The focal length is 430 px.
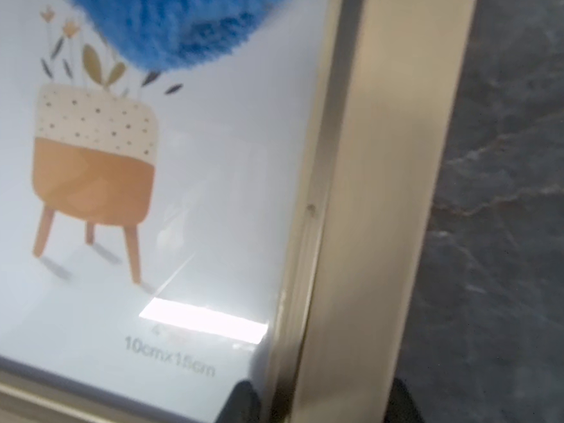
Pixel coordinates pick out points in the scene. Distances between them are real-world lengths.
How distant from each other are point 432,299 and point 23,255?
9.9cm

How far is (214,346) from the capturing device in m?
0.107

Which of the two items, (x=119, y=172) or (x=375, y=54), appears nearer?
(x=375, y=54)

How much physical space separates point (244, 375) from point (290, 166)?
48mm

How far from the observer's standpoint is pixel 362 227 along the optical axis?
79 millimetres

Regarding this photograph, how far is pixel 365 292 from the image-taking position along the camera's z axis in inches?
3.18

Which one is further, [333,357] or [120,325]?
[120,325]

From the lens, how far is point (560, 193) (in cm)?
8.4

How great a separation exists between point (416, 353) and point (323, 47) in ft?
0.216

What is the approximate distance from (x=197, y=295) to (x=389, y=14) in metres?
0.071

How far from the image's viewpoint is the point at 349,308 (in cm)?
8.2

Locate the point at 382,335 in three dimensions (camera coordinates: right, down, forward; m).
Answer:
(0.019, 0.021, 0.082)

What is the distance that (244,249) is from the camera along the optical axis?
9.9 centimetres

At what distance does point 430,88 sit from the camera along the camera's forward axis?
71 millimetres

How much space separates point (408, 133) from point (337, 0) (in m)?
0.026

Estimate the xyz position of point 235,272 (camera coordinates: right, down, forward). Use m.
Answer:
(-0.010, 0.013, 0.101)

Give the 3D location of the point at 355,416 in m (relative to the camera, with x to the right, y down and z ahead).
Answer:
(0.015, 0.036, 0.086)

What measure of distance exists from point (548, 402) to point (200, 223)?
84 millimetres

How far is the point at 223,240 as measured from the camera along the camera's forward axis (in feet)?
0.328

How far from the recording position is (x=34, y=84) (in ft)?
0.333

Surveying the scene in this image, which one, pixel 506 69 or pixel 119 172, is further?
pixel 119 172
